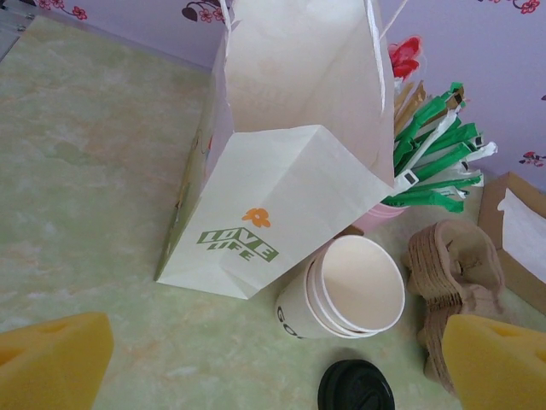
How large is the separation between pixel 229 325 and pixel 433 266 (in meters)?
0.27

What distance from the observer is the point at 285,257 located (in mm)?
287

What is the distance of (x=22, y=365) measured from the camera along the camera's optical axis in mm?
64

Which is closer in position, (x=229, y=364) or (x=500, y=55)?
(x=229, y=364)

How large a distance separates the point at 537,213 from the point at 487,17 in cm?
41.5

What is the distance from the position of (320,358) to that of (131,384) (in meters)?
0.21

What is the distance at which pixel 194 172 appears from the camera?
24.2cm

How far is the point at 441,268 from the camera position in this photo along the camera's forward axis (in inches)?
16.35

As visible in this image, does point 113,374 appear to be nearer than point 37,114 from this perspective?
Yes

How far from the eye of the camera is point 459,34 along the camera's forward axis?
0.50 metres

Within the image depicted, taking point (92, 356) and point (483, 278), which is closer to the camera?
point (92, 356)

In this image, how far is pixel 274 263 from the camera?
30.2cm

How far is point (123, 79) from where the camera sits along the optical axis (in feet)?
1.57

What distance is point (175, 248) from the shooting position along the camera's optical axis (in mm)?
281

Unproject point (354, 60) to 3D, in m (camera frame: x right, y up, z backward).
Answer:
(0.071, 0.127, -0.293)

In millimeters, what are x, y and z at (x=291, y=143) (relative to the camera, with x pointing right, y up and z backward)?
(10, 34, -188)

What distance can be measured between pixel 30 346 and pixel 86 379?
0.02 m
